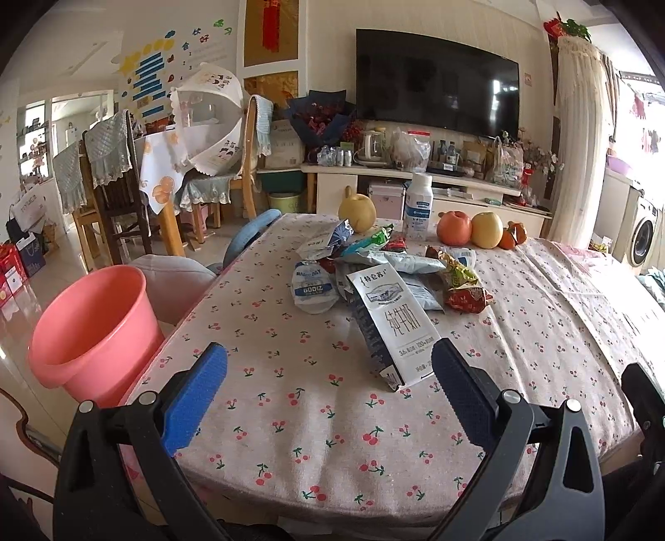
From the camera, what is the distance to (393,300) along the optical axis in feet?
0.804

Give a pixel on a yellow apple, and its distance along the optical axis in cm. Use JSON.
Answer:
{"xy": [486, 230], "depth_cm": 45.5}

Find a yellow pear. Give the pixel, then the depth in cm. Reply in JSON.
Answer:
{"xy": [357, 212], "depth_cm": 49.6}

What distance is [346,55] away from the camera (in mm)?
1250

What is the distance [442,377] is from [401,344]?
121mm

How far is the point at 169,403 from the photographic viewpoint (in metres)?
0.062

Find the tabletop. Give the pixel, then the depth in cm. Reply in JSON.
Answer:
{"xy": [290, 416], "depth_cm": 18.7}

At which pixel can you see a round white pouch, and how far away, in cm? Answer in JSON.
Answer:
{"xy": [314, 286], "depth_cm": 31.8}

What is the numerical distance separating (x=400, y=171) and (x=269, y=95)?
106.4 centimetres

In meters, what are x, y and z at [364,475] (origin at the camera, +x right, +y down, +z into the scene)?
(0.026, 0.148, 0.141)

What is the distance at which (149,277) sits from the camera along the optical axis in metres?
0.388

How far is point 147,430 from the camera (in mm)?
46

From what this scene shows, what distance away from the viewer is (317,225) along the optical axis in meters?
0.559

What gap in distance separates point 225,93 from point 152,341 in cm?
128.6

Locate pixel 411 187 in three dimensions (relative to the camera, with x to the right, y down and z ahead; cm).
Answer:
(16.3, -16.6, 46.3)

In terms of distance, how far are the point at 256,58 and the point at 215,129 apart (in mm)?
709

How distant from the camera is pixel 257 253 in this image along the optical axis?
44.2 cm

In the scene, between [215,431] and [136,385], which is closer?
[215,431]

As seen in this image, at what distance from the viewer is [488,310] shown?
30.2 cm

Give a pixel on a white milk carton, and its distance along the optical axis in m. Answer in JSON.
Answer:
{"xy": [390, 320], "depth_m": 0.230}

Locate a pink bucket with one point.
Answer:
(91,328)

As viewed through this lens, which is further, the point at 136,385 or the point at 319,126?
the point at 319,126

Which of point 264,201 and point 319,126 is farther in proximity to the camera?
point 264,201
